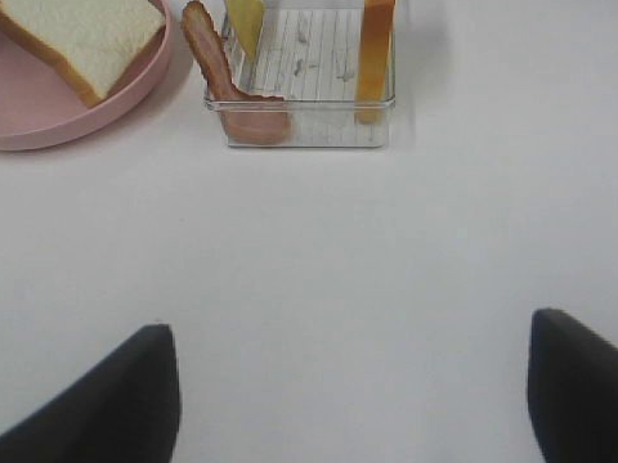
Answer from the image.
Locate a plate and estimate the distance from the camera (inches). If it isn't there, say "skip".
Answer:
(9, 115), 19.7 inches
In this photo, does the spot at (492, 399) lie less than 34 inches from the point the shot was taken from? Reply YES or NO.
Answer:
YES
